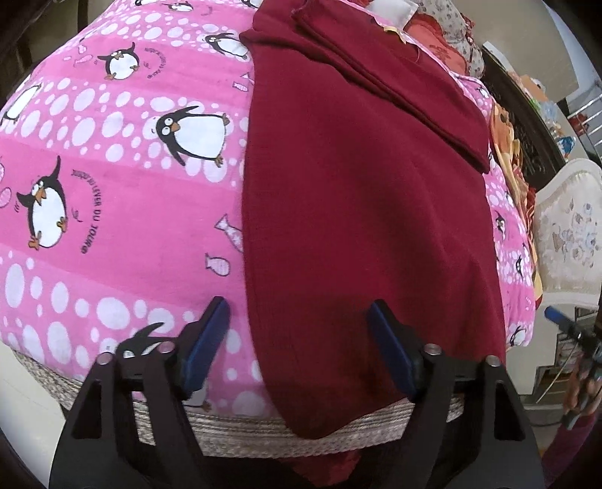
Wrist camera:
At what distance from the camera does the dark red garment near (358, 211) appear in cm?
14.2
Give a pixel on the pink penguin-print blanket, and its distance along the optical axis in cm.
(113, 179), 10.1 centimetres
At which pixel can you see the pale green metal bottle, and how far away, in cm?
can't see any pale green metal bottle
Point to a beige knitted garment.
no beige knitted garment visible
